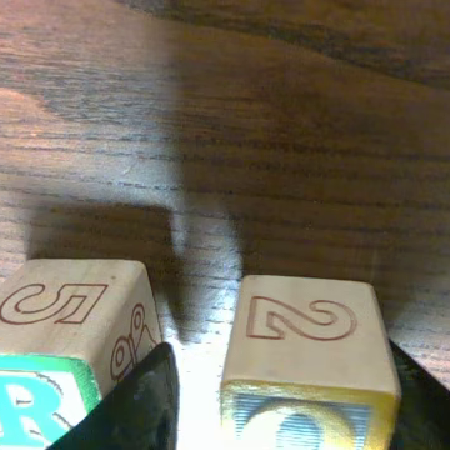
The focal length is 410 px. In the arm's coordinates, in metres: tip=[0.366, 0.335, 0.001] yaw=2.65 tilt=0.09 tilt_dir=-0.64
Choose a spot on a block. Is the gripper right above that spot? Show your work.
Block: pixel (45, 348)
Where the gripper would land: (261, 350)
Offset right in the picture ≈ -0.035 m
Offset up in the picture ≈ 0.023 m
Picture right, in the arm's axes = (cos(yaw), sin(yaw)) = (cos(2.65), sin(2.65)) = (-0.882, 0.472)
Picture up, in the arm's axes = (-sin(yaw), cos(yaw)) = (-0.472, -0.882)
Move = offset right · picture right + offset up · picture up = -0.035 · (-0.882, 0.472) + 0.023 · (-0.472, -0.882) = (0.020, -0.037) m
Target = tip + move = (0.366, 0.335) + (0.020, -0.037) = (0.386, 0.298) m
Distance to move = √(0.020² + (-0.037)²) = 0.042 m
Lined up (within 0.02 m)? 0.042 ≥ 0.02, so no
